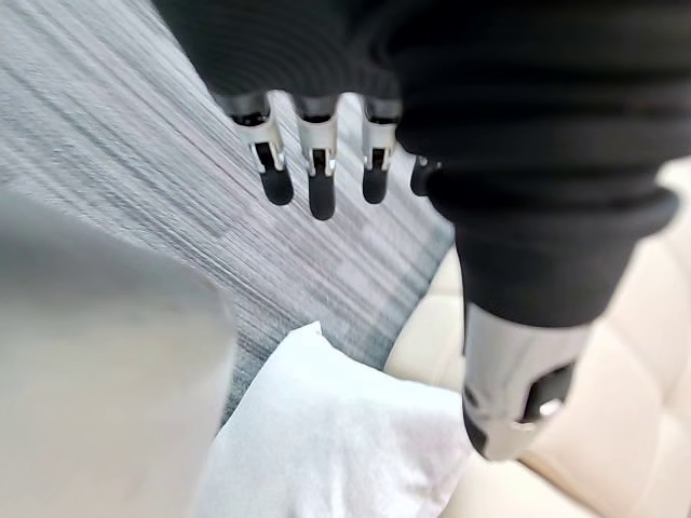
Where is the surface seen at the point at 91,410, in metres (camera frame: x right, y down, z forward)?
(-0.115, 0.064, 0.143)

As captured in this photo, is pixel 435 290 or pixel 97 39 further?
pixel 435 290

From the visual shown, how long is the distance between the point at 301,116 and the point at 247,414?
0.46 metres

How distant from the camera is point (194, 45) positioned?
7.0cm

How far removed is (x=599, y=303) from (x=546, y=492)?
0.42m

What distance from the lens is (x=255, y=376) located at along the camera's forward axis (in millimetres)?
567

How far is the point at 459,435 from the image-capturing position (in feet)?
1.08

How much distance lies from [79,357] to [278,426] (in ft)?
1.05

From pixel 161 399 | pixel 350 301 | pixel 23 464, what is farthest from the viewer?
pixel 350 301

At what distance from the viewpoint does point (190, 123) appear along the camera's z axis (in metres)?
0.54

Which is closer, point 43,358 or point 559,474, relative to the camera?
point 43,358

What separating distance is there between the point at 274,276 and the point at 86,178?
30.5 centimetres

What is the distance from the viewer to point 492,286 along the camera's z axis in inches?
2.62

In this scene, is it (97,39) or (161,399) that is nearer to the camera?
(161,399)

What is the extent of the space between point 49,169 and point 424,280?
691 millimetres

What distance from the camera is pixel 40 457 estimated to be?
0.13 metres

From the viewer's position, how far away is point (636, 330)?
44.8cm

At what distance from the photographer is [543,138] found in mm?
51

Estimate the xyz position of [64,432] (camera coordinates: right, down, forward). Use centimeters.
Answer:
(-12.1, 7.0, 13.6)

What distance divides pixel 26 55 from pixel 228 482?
2.072 feet

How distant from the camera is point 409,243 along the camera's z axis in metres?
0.76

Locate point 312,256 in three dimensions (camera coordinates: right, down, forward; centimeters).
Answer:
(-8.1, -1.9, 63.7)

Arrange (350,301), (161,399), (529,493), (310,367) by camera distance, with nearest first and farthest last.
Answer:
(161,399) → (529,493) → (310,367) → (350,301)
